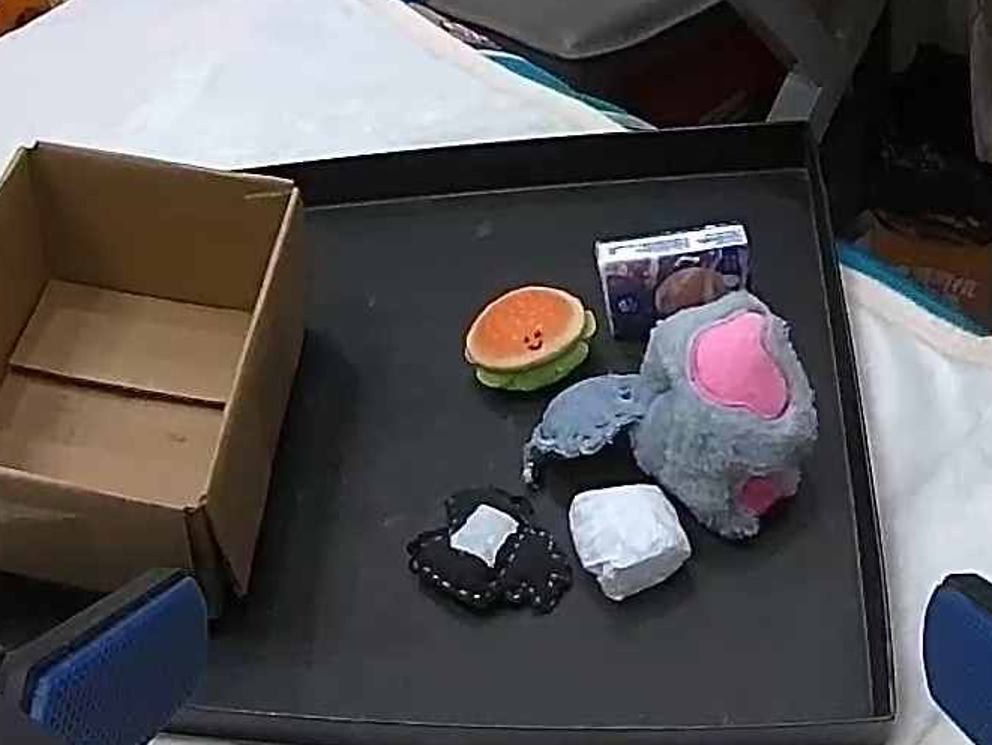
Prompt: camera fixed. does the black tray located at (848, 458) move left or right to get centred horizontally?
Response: Left

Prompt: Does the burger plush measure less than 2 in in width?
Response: No

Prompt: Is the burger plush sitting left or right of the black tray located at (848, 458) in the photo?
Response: Left

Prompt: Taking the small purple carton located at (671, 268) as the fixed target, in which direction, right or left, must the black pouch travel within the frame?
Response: Right

